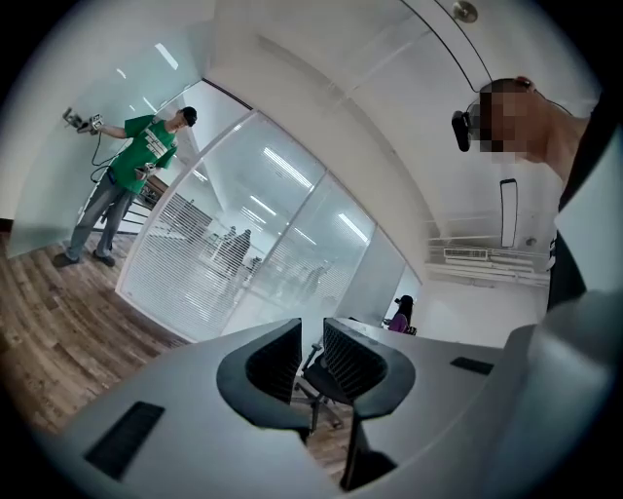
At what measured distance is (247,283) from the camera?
1232mm

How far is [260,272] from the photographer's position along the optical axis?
127.1cm

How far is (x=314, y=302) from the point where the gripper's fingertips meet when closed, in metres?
1.523

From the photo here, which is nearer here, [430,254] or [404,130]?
[404,130]

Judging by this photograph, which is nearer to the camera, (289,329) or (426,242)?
(289,329)

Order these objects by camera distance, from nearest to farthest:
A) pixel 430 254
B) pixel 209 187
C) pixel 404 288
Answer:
pixel 209 187 → pixel 404 288 → pixel 430 254

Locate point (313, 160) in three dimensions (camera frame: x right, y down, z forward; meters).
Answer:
(0.031, -0.968, 1.471)

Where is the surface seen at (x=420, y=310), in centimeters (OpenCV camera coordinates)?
(234.3, 134.0, 259.5)

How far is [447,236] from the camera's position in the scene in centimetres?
229.7

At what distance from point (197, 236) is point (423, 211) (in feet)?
10.994

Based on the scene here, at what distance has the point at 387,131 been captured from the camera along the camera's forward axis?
1500 millimetres

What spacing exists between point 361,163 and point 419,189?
3.731 ft

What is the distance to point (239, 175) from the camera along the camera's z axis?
115.8cm

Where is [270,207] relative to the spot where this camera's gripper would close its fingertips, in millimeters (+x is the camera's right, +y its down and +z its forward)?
(-386, -433, 1188)

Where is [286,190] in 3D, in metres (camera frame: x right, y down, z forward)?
(-0.237, -0.560, 1.357)

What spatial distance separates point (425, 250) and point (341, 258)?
2383 mm

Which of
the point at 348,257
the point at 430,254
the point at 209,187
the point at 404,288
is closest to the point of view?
the point at 209,187

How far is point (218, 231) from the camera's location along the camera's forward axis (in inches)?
43.74

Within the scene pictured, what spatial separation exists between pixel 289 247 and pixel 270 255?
8.02 inches

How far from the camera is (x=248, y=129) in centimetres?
114.1

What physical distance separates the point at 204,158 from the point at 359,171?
5.684 feet

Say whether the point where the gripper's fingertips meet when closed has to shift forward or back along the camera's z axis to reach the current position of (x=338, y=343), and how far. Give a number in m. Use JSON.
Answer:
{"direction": "back", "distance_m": 0.023}

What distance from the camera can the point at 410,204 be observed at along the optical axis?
2.340m

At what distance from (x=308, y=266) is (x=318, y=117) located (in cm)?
173.7

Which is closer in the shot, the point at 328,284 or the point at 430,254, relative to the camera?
the point at 328,284

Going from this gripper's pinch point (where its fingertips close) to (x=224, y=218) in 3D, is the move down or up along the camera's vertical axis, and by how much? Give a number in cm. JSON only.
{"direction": "up", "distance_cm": 30.4}

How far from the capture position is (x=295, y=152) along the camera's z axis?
1.373 metres
